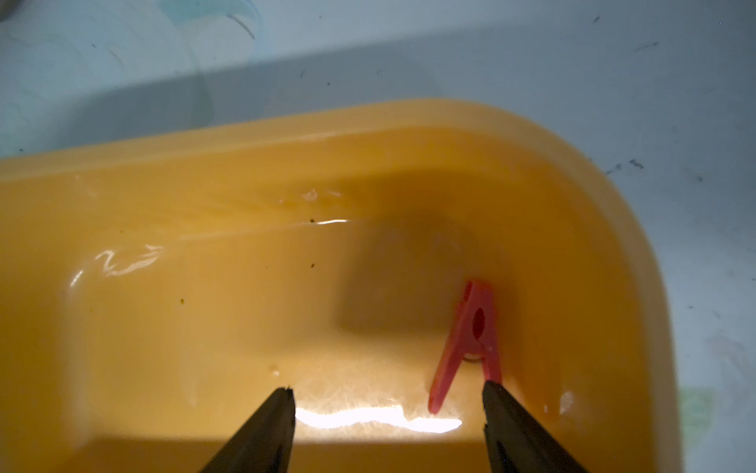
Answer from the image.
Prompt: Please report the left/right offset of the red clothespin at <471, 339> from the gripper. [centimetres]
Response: right by 3.8

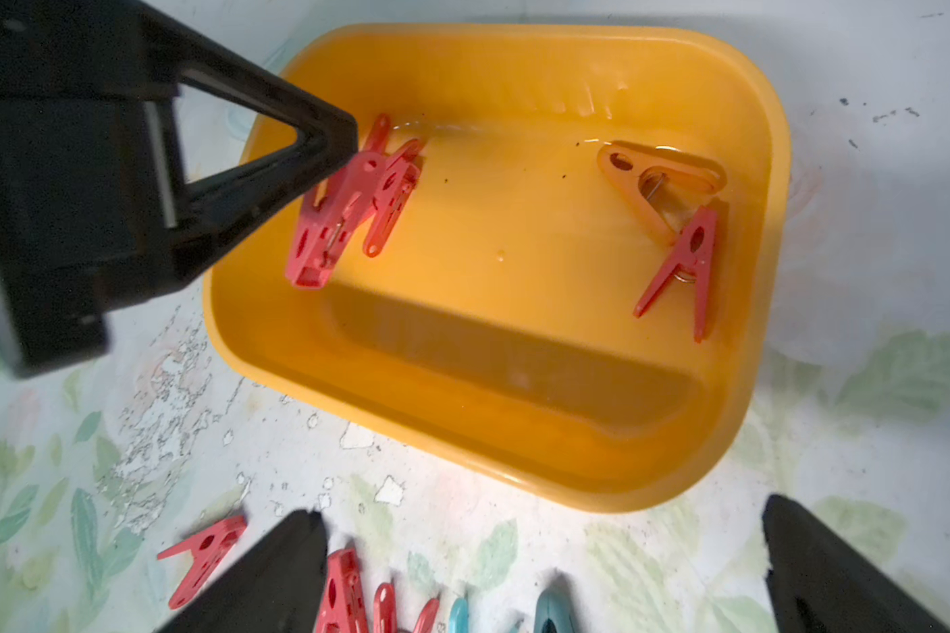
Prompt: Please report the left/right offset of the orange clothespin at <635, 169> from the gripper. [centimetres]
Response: right by 5.0

